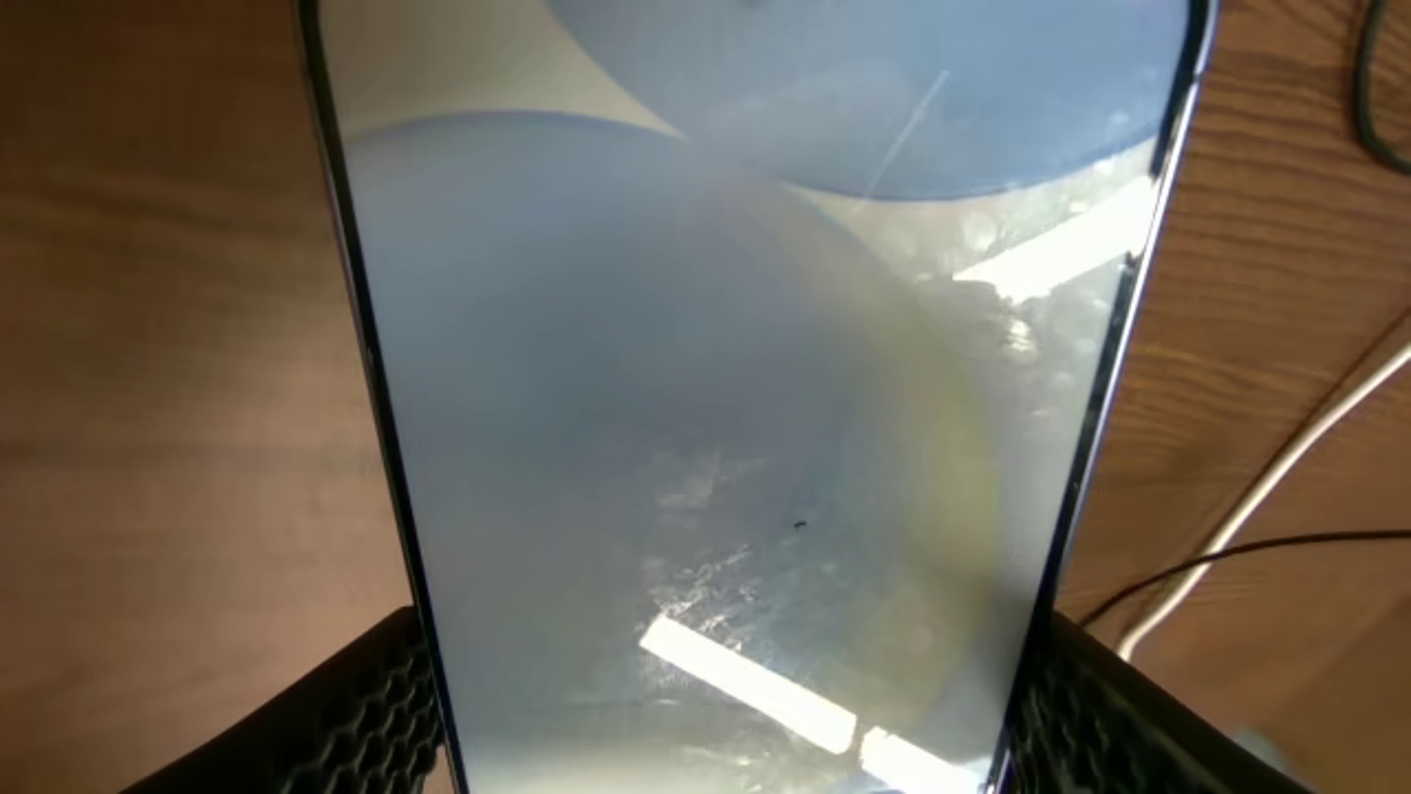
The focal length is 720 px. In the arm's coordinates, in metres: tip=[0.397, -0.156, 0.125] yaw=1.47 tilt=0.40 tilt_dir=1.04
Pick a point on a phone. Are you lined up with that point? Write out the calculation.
Phone: at (746, 230)
Where the gripper would land: (699, 652)
Offset right in the image ~ 0.004 m
Offset up in the image ~ 0.058 m
Image right, in the arm's axes = (cos(yaw), sin(yaw)) = (cos(1.47), sin(1.47)) = (0.101, 0.995)
Image up, in the arm's axes = (-sin(yaw), cos(yaw)) = (-0.995, 0.101)
Move = offset right * image right + offset up * image up = 0.004 * (0.101, 0.995) + 0.058 * (-0.995, 0.101) = (-0.057, 0.010) m
New position = tip + move = (0.397, -0.156) + (-0.057, 0.010) = (0.340, -0.146) m
Length of the move = sqrt((-0.057)**2 + 0.010**2) = 0.058 m
Lined up (within 0.02 m)? 0.058 >= 0.02, so no
